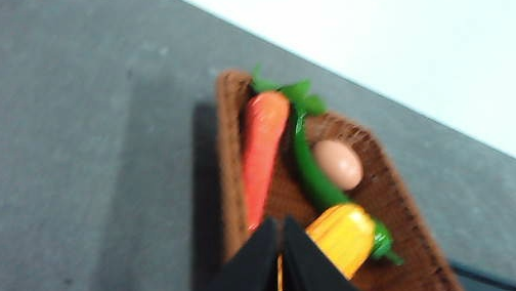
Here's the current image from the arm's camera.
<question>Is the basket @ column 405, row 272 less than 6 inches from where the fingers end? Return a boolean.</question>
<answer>false</answer>
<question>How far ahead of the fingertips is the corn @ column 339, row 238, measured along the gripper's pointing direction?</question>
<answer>7.0 inches</answer>
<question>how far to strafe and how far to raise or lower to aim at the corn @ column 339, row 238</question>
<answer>right 1.6 inches; down 5.0 inches</answer>
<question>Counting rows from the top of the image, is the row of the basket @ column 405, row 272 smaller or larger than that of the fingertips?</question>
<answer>larger</answer>
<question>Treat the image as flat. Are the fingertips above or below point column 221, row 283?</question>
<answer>above</answer>
